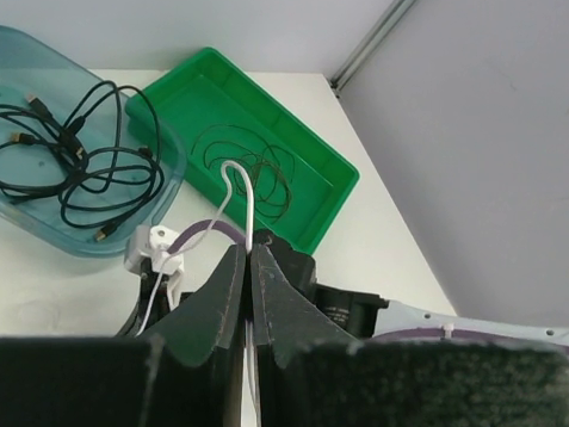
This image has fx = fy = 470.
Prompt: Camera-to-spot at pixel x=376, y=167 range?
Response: About 43.2 inches.

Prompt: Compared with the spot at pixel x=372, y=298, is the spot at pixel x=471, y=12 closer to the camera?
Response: no

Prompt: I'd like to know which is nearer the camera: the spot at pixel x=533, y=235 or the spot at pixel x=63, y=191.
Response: The spot at pixel x=63, y=191 is closer to the camera.

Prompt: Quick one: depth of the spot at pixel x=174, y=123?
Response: Its depth is about 31.7 inches.

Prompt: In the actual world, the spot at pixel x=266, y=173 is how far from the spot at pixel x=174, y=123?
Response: Just about 7.3 inches.

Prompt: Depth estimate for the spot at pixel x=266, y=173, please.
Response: Roughly 33.5 inches.

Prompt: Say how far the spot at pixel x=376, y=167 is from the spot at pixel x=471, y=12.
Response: They're about 14.7 inches apart.

